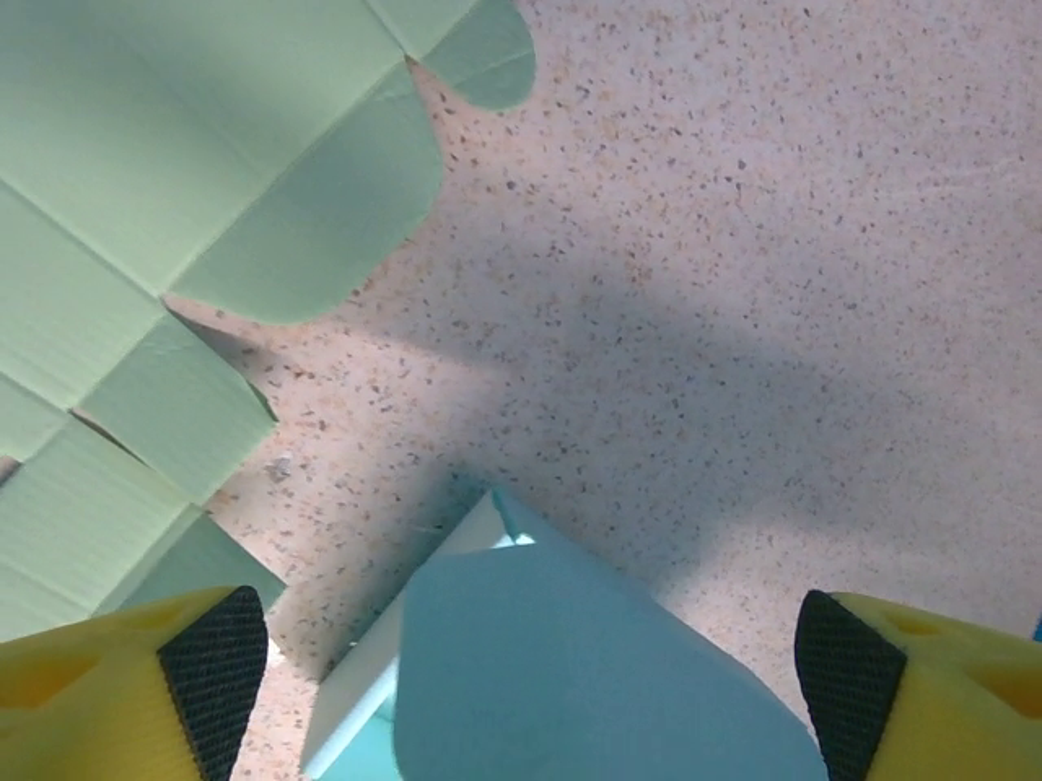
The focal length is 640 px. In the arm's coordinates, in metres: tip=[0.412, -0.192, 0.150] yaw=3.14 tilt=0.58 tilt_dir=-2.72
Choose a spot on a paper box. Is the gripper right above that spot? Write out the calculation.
Paper box: pixel (230, 153)
Spot straight below the gripper: (321, 407)
Gap right in the picture ≈ -0.020 m
Gap up in the picture ≈ 0.078 m
Picture right, in the arm's axes = (cos(yaw), sin(yaw)) = (cos(3.14), sin(3.14)) = (-1.000, 0.002)
Picture up, in the arm's axes = (-sin(yaw), cos(yaw)) = (-0.002, -1.000)
Move = gap right · picture right + gap up · picture up = -0.020 · (-1.000, 0.002) + 0.078 · (-0.002, -1.000) = (0.020, -0.078) m
New position = tip + move = (0.412, -0.192) + (0.020, -0.078) = (0.432, -0.270) m
Distance to move = √(0.020² + (-0.078)²) = 0.081 m
Lined up (within 0.02 m)? 0.081 ≥ 0.02, so no
